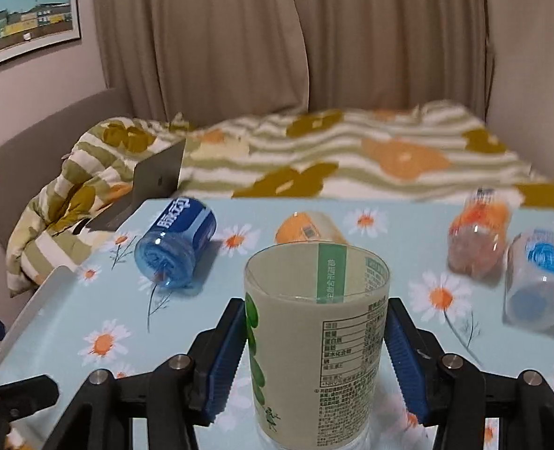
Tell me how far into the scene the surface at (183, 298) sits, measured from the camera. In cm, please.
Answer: It's roughly 27.4 centimeters from the lens.
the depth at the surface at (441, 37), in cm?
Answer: Estimated at 111.0 centimeters.
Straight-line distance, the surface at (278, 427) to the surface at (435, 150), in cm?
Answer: ~99.2 centimeters
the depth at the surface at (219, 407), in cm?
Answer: That's 6.9 centimeters.
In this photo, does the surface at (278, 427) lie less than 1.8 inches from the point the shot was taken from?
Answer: no
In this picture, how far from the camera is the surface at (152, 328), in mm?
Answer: It's about 248 millimeters away.
